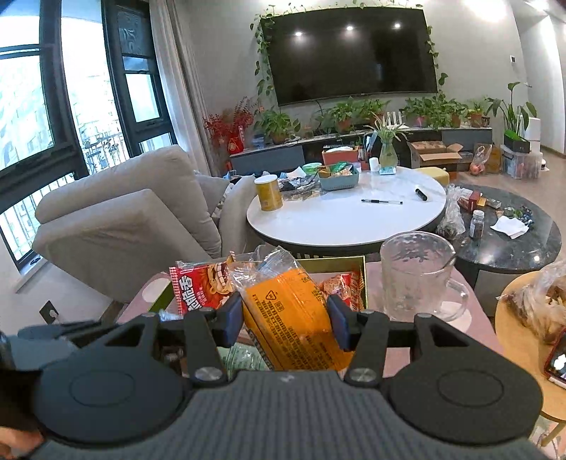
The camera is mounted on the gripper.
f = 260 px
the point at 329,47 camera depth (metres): 2.0
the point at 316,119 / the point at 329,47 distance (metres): 0.7
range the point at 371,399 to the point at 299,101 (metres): 2.6
